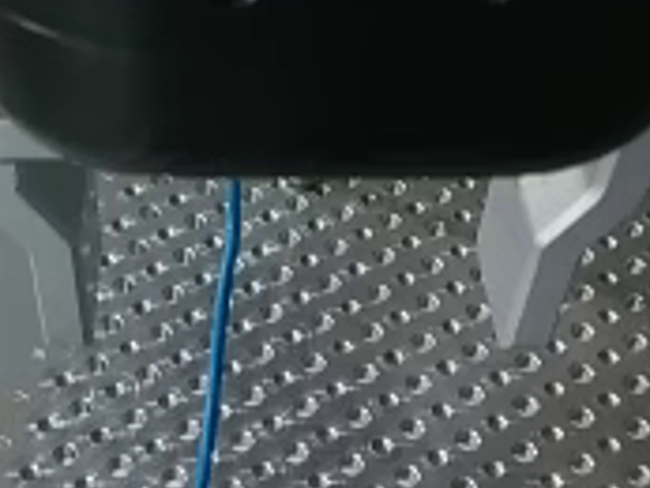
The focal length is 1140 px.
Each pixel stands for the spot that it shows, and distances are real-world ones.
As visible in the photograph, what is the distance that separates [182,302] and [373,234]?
0.290ft

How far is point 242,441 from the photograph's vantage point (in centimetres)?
41.4

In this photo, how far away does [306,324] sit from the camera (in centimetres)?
44.9

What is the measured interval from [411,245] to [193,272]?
0.093 metres

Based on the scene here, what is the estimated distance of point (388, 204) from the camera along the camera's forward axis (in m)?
0.495

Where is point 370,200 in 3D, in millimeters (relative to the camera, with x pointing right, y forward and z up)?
(19, 496, 19)

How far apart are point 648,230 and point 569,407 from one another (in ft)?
0.337

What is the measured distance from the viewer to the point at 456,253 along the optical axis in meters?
0.484

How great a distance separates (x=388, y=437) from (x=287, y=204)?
4.65 inches

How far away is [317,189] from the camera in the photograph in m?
0.496

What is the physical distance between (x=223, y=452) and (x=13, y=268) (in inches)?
4.67

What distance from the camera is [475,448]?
0.421 meters

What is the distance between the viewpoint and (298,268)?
46.7cm

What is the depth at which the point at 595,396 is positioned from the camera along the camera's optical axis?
1.449ft

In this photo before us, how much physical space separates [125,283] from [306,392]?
0.088m

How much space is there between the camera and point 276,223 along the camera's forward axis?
48.2cm

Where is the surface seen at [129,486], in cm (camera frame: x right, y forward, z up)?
(-6.8, 39.4, -8.5)

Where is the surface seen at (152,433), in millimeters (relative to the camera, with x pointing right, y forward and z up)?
(-62, 408, -69)
